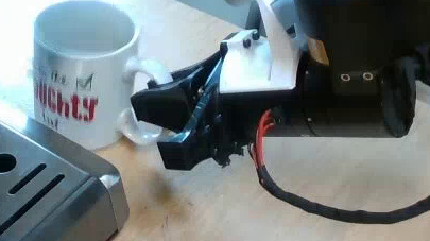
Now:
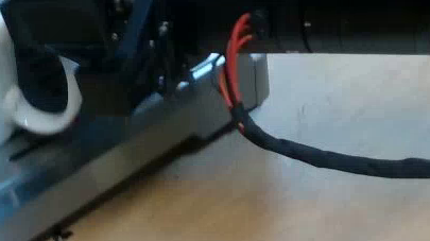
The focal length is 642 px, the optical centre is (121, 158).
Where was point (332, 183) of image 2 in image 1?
out of view
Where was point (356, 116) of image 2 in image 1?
[218, 220]
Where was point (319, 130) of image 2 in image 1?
out of view
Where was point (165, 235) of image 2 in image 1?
out of view
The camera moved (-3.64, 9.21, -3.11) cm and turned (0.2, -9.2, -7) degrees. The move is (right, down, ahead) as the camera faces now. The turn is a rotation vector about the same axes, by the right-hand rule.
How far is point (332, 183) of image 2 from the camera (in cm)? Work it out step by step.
In image 1: out of view, so can't triangulate
Depth by eye ≈ 44.0 cm
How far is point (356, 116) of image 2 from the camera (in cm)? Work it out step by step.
In image 1: (218, 220)
Lens distortion: small
Corrected for the turn = (218, 220) rotated by (-0.2, 9.2, 7) degrees = (318, 243)
Parallax in y = 243 - 116 = 127 px
Pixels from centre = 243 - 158 = 85 px
Depth = (focal length * move down - pixels from centre * move ahead) / parallax = (642 * 9.21 - 85 * (-3.11)) / 127 = (5912.82 - (-264.35)) / 127 = 6177.17 / 127 = 48.6 cm
